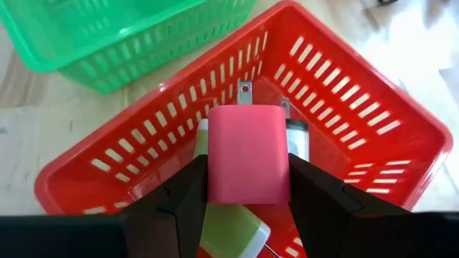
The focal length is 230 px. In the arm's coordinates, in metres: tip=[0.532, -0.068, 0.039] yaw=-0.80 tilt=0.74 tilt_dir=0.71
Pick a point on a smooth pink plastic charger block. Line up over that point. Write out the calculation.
Smooth pink plastic charger block: pixel (248, 153)
Where the gripper would land: (252, 168)
Gap right in the image ~ -0.004 m
Gap up in the image ~ 0.003 m
Image right, in the arm's axes = (cos(yaw), sin(yaw)) = (cos(-0.80), sin(-0.80)) = (0.697, -0.717)
Image up, in the arm's axes = (-sin(yaw), cos(yaw)) = (0.717, 0.697)
Move = gap right * image right + gap up * image up = -0.004 * (0.697, -0.717) + 0.003 * (0.717, 0.697) = (-0.001, 0.005) m
Goal = tip + move = (0.532, -0.068) + (-0.001, 0.005) = (0.531, -0.063) m
Distance to move = sqrt((-0.001)**2 + 0.005**2) = 0.005 m
Already lined up (within 0.02 m)? 0.005 < 0.02, so yes
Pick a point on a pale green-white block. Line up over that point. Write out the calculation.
Pale green-white block: pixel (229, 233)
Where the gripper would land: (252, 168)
Gap right in the image ~ -0.010 m
Gap up in the image ~ -0.028 m
Image right, in the arm's axes = (cos(yaw), sin(yaw)) = (cos(-0.80), sin(-0.80)) = (0.697, -0.717)
Image up, in the arm's axes = (-sin(yaw), cos(yaw)) = (0.717, 0.697)
Move = gap right * image right + gap up * image up = -0.010 * (0.697, -0.717) + (-0.028) * (0.717, 0.697) = (-0.027, -0.012) m
Goal = tip + move = (0.532, -0.068) + (-0.027, -0.012) = (0.505, -0.080) m
Distance to move = sqrt((-0.027)**2 + (-0.012)**2) = 0.030 m
Already lined up (within 0.02 m)? 0.030 >= 0.02, so no
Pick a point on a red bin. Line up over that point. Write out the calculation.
Red bin: pixel (337, 107)
Where the gripper would land: (252, 168)
Gap right in the image ~ 0.058 m
Gap up in the image ~ 0.044 m
Image right, in the arm's axes = (cos(yaw), sin(yaw)) = (cos(-0.80), sin(-0.80)) = (0.697, -0.717)
Image up, in the arm's axes = (-sin(yaw), cos(yaw)) = (0.717, 0.697)
Move = gap right * image right + gap up * image up = 0.058 * (0.697, -0.717) + 0.044 * (0.717, 0.697) = (0.072, -0.011) m
Goal = tip + move = (0.532, -0.068) + (0.072, -0.011) = (0.604, -0.079) m
Distance to move = sqrt(0.072**2 + (-0.011)**2) = 0.073 m
Already lined up (within 0.02 m)? 0.073 >= 0.02, so no
